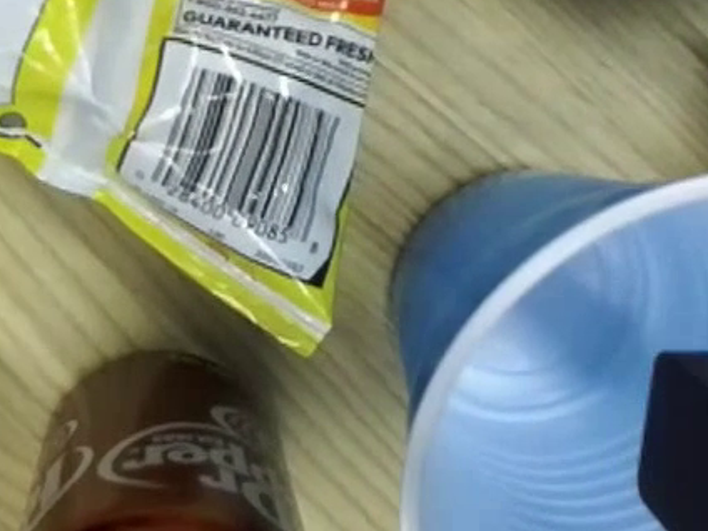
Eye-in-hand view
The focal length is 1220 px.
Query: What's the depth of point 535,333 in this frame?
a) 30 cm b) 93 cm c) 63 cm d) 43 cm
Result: a
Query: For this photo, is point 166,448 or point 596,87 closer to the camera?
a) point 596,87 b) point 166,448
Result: b
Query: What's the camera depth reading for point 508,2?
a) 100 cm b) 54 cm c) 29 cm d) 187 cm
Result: c
